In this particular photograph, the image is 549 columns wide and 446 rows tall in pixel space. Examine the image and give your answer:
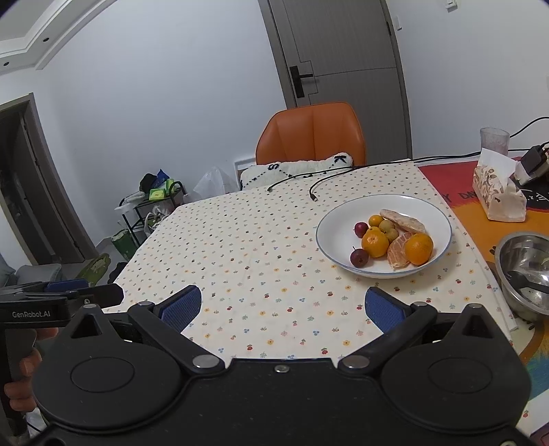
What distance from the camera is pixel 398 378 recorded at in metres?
0.047

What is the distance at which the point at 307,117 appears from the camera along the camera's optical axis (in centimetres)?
100.6

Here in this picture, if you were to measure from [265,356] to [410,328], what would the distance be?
0.233m

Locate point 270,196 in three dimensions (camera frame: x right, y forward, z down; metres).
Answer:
(-0.030, 0.645, -0.078)

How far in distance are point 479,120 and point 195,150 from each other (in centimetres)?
190.5

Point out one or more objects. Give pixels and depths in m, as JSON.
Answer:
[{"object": "fruits", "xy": [391, 240], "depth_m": 0.350}, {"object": "white plate", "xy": [329, 219], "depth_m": 0.418}]

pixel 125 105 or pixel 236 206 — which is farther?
pixel 125 105

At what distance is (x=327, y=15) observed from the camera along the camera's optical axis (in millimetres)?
1286

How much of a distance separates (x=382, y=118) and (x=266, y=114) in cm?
84.0

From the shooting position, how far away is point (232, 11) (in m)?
1.309

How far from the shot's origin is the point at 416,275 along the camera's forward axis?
12.12 inches

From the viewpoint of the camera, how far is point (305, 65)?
4.934 feet

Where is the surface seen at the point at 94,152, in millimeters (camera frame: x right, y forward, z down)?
(-1832, 1933, -735)

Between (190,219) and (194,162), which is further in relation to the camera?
(194,162)

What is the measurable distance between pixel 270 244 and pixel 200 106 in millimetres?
1677

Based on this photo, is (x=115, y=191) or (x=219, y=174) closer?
(x=219, y=174)

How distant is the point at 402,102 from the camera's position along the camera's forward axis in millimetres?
1560

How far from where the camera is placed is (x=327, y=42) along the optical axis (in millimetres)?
1398
